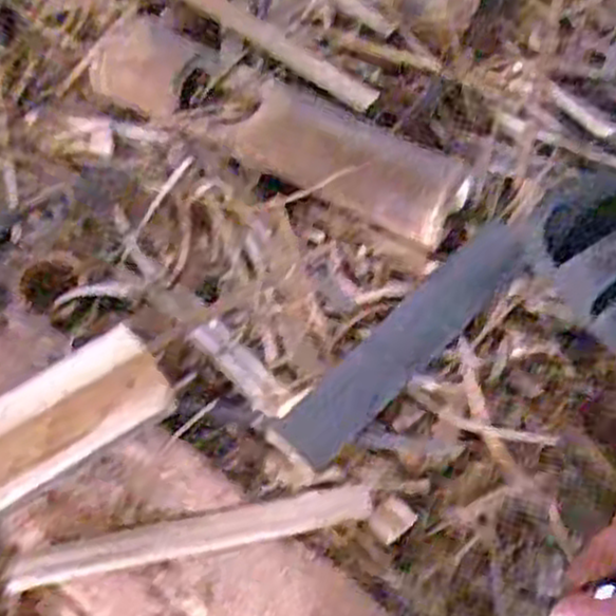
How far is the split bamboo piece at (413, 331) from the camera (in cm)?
60.8
